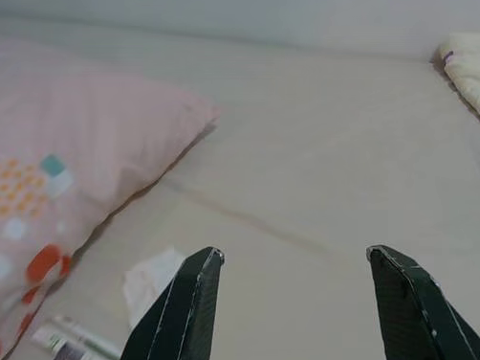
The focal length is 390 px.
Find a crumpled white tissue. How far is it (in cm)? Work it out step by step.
Location: (150, 274)
Edge pixels: (126, 304), (171, 247)
Apparent span = sqrt((171 - 126)**2 + (304 - 247)**2) = 73 px
Real span ~ 8.5 cm
Depth = focal length * real span / apparent span = 390 * 8.5 / 73 = 45.4 cm
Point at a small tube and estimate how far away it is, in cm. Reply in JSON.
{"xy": [78, 347], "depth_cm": 36.8}
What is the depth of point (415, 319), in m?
0.08
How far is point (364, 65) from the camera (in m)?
0.91
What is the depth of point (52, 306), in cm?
40.2
